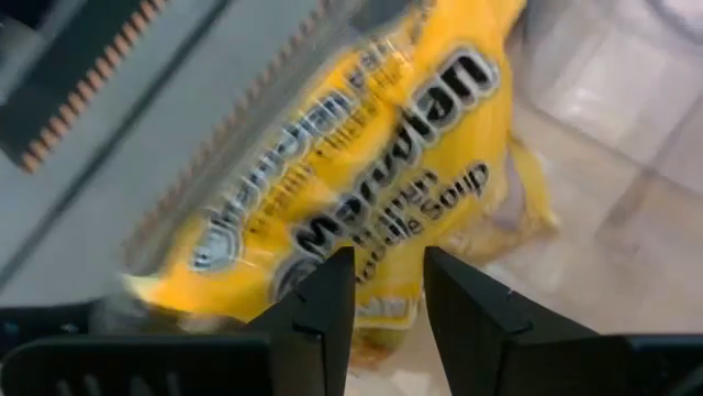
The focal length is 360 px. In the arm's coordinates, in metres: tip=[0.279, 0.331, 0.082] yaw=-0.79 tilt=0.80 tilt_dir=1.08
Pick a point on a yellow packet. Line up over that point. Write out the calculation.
Yellow packet: pixel (363, 187)
Spot straight below the gripper: (395, 270)
Offset right in the picture ≈ -0.004 m
Offset up in the picture ≈ 0.021 m
Picture right, in the arm's axes = (cos(yaw), sin(yaw)) = (cos(-0.79), sin(-0.79)) = (0.704, -0.710)
Picture up, in the arm's axes = (-sin(yaw), cos(yaw)) = (0.710, 0.704)
Move = offset right × picture right + offset up × picture up = -0.004 × (0.704, -0.710) + 0.021 × (0.710, 0.704) = (0.012, 0.018) m
New position = tip + move = (0.279, 0.331) + (0.012, 0.018) = (0.291, 0.349) m
Distance to move = √(0.012² + 0.018²) = 0.022 m
Already lined up (within 0.02 m)? 0.022 ≥ 0.02, so no
